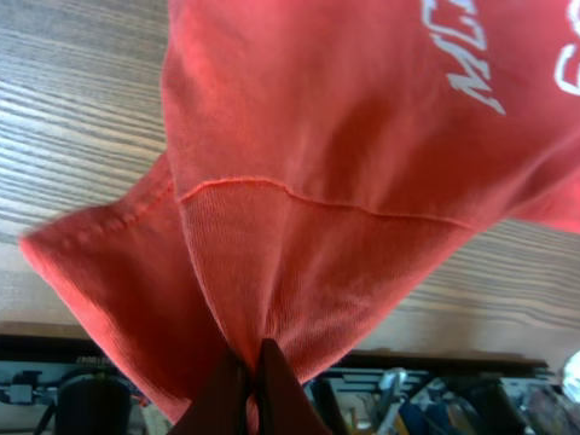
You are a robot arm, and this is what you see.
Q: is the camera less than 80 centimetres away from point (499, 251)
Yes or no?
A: Yes.
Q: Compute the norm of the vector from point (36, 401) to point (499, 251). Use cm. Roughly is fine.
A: 47 centimetres.
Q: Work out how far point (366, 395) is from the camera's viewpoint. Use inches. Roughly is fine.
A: 20 inches.
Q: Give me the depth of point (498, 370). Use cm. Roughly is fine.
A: 57 centimetres.
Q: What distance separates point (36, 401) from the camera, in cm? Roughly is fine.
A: 34 centimetres.
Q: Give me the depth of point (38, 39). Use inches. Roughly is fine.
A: 8 inches.
